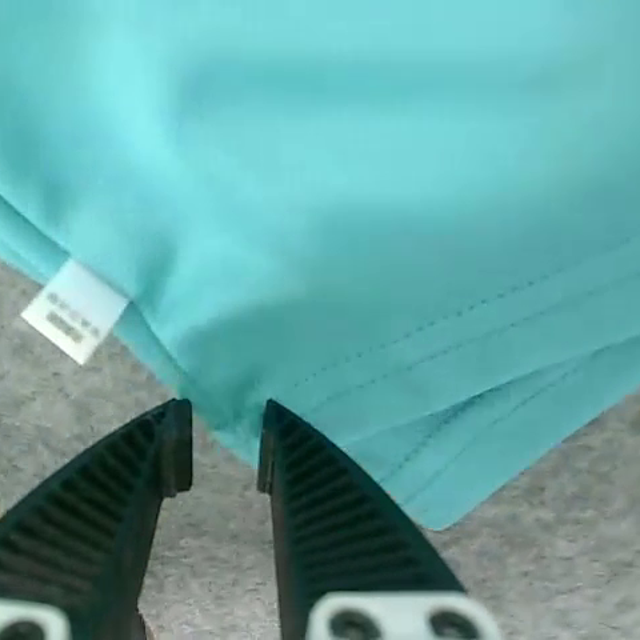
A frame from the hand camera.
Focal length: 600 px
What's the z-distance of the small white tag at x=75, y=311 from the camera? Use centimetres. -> approx. 12.5 cm
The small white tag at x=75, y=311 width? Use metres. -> approx. 0.016 m
